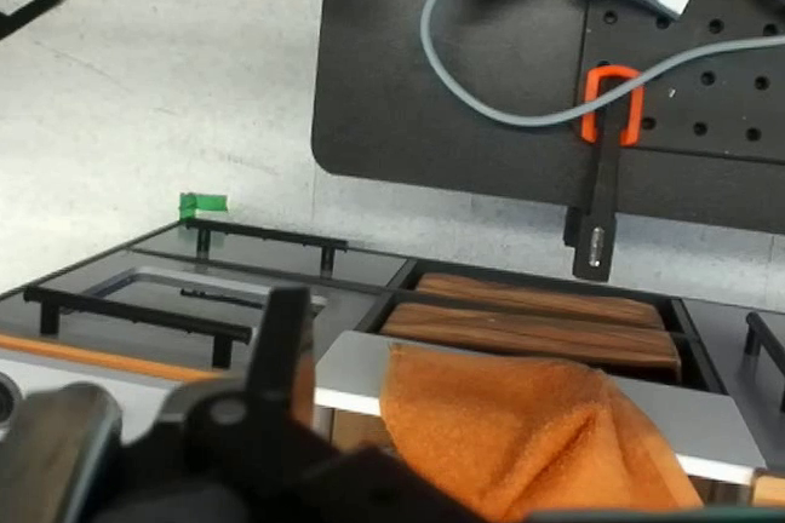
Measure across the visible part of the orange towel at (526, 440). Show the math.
True span ≈ 22.4 cm
Edges: (384, 426), (676, 455)
Span in pixels = sqrt((676 - 384)^2 + (455 - 426)^2) = 293 px
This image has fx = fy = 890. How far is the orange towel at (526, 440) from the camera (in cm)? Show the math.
Distance from the camera = focal length * true span / span in pixels = 890 * 22.4 / 293 = 68.0 cm
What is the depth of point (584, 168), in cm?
48.7
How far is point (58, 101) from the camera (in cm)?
127.1
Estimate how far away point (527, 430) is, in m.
0.680
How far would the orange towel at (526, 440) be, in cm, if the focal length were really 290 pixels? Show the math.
Distance from the camera = focal length * true span / span in pixels = 290 * 22.4 / 293 = 22.2 cm
